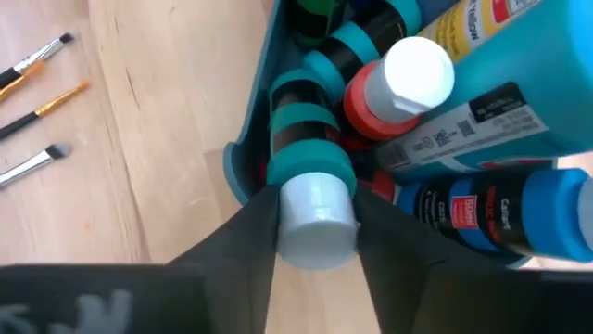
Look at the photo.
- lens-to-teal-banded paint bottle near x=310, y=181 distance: 0.098 metres
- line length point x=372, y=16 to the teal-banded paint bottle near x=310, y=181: 0.120 metres
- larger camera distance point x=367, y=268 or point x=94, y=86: point x=94, y=86
